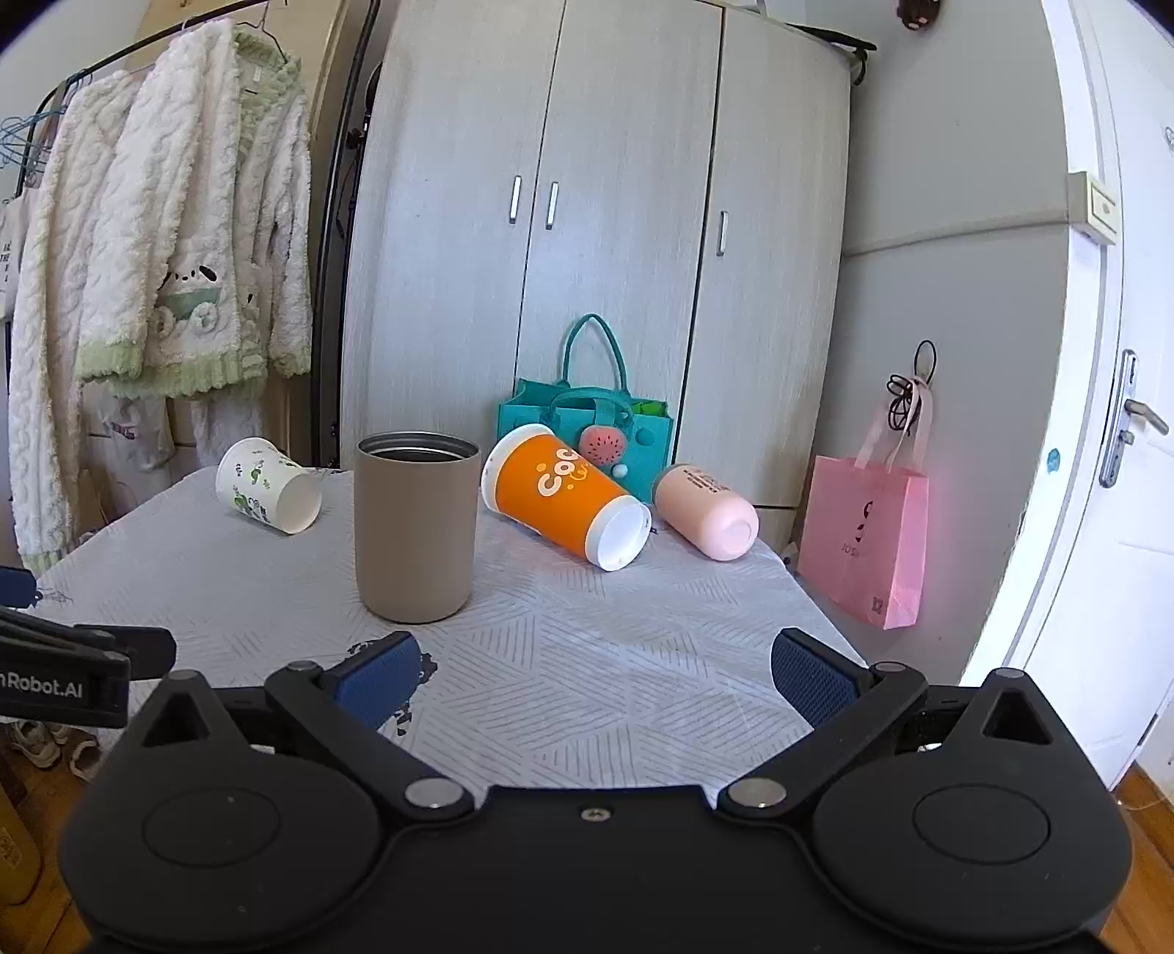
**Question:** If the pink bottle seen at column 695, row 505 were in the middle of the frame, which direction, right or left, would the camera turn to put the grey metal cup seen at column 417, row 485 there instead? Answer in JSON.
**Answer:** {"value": "left"}

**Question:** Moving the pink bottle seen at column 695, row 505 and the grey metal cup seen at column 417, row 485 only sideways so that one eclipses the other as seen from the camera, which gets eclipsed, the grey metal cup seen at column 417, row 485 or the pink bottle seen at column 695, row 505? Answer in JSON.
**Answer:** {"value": "the pink bottle"}

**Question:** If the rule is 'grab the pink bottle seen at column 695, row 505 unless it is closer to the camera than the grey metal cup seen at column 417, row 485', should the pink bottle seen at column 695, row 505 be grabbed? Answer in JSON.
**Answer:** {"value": "yes"}

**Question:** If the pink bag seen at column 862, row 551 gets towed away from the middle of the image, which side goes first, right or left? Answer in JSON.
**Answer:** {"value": "right"}

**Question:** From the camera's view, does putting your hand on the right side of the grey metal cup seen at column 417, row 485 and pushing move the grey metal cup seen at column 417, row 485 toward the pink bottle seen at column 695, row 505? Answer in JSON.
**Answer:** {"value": "no"}

